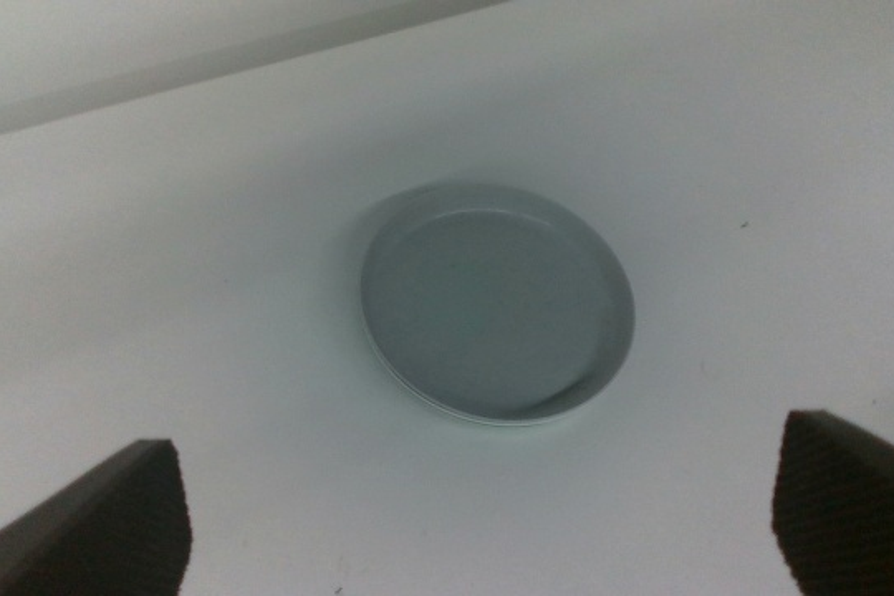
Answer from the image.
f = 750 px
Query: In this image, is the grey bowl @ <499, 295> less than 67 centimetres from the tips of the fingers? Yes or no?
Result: yes
